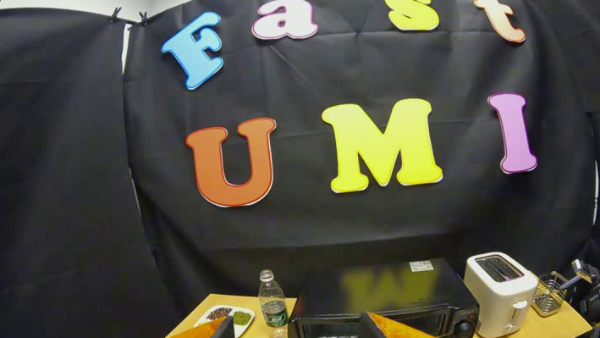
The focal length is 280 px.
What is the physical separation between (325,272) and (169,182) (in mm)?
602

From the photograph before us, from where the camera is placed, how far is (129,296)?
0.67 m

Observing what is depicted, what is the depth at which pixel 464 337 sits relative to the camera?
0.30m

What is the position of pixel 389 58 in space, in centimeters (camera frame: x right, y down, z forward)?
(27.3, -39.6, 74.7)

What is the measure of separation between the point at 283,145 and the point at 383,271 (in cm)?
48.4

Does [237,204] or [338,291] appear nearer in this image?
[338,291]

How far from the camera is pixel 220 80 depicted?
811mm

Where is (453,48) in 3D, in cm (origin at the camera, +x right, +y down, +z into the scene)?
(49.8, -47.3, 71.1)

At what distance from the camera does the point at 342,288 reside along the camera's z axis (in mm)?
445

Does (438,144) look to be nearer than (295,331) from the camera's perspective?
No

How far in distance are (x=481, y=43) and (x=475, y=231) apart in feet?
2.35

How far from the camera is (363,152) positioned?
0.77 meters

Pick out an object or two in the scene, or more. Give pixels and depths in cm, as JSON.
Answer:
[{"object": "oven", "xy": [382, 307], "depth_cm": 35.9}]

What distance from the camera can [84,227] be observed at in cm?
60.7

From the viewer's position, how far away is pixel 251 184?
795 millimetres

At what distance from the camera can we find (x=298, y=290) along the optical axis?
75.0 cm

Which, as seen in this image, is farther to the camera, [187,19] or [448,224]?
[187,19]

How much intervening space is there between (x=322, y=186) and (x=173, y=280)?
26.38 inches
